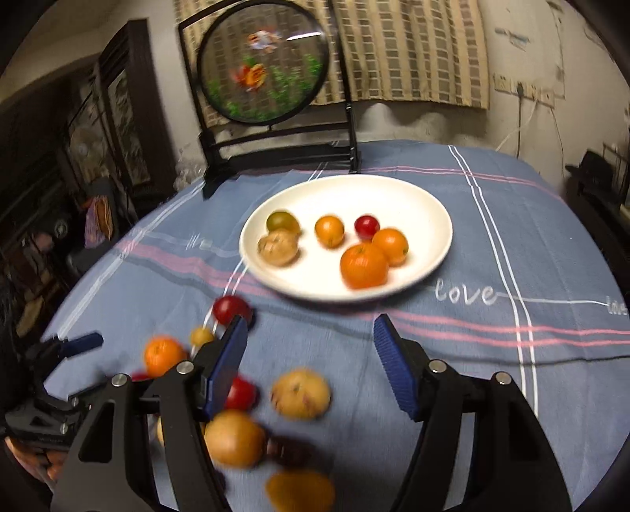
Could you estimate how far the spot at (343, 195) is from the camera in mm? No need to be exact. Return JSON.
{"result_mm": 366}
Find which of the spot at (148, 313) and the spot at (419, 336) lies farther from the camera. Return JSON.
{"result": "spot at (148, 313)"}
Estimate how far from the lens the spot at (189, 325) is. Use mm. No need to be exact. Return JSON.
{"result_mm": 235}
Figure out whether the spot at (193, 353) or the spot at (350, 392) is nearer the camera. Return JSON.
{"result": "spot at (350, 392)"}
